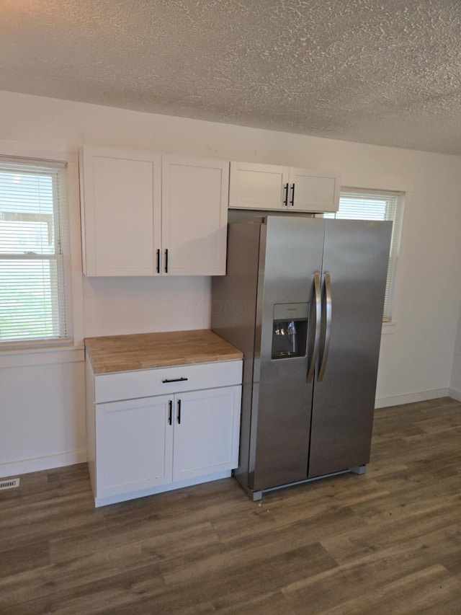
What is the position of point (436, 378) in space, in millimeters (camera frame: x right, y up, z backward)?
(2258, -783, -4414)

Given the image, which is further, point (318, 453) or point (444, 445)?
point (444, 445)

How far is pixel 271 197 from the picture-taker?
2.85m

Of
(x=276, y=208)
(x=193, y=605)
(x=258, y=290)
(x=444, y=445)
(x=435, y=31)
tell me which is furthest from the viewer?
(x=444, y=445)

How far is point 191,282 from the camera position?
3.06m

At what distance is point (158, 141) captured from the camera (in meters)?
2.80

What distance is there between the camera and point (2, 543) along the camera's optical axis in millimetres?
2184

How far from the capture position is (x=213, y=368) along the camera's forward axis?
2.58 metres

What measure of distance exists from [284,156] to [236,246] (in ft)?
3.39

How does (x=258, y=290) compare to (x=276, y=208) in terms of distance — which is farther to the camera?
(x=276, y=208)

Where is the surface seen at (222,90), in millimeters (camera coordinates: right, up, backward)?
(-43, 1237, -2293)

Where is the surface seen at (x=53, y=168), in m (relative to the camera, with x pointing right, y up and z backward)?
(-1.15, 0.90, -2.61)

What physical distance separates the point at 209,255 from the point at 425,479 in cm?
225

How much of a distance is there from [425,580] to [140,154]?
283 centimetres

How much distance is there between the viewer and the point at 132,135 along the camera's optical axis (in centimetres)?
272

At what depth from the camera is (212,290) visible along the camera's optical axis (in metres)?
3.13

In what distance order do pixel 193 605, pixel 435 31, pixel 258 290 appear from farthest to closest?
pixel 258 290, pixel 193 605, pixel 435 31

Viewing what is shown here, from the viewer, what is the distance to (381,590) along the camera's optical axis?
1984 millimetres

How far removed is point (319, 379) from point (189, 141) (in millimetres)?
1889

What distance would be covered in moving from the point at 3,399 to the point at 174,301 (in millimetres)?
1328

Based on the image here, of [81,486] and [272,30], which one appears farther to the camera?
[81,486]

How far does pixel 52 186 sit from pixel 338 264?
6.32 feet

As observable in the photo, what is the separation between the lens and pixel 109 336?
9.43 feet
